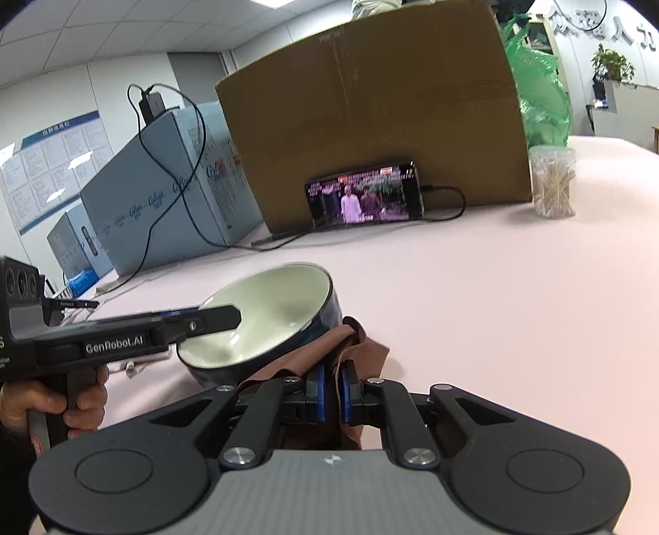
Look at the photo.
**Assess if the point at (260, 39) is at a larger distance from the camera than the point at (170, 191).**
Yes

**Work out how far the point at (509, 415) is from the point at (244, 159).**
19.3 inches

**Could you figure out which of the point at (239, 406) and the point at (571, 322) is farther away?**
The point at (571, 322)

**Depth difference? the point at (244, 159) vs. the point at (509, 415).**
15.0 inches

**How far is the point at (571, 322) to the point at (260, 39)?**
187.8 inches

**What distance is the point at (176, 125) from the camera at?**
16.5 inches

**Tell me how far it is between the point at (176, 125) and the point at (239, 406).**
20.4 inches

